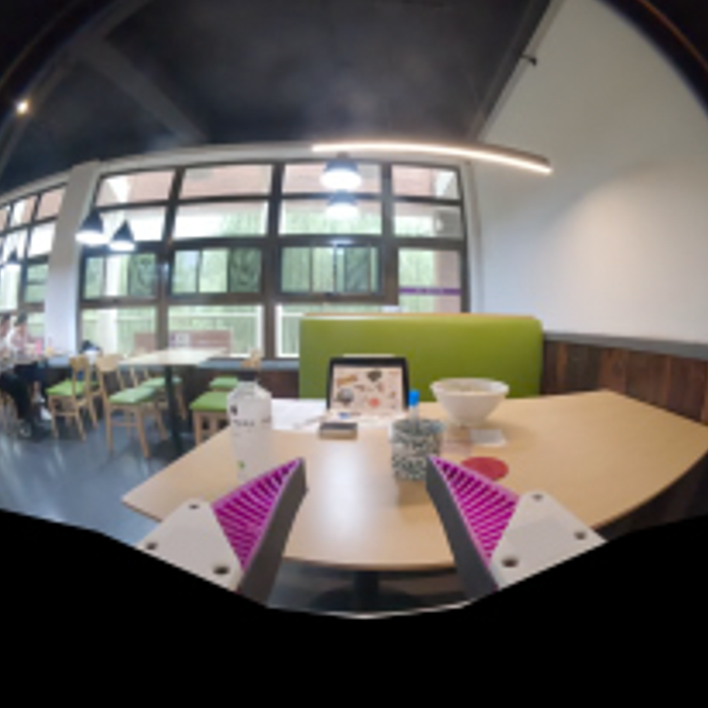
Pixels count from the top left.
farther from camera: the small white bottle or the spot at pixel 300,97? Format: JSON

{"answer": "spot at pixel 300,97"}

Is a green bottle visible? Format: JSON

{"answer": false}

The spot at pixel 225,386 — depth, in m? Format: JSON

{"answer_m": 2.62}

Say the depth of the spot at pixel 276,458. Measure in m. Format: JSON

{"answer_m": 0.54}

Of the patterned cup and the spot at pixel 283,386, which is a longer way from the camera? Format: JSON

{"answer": "spot at pixel 283,386"}

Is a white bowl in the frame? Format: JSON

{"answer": true}

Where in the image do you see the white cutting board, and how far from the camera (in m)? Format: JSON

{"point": null, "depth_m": null}

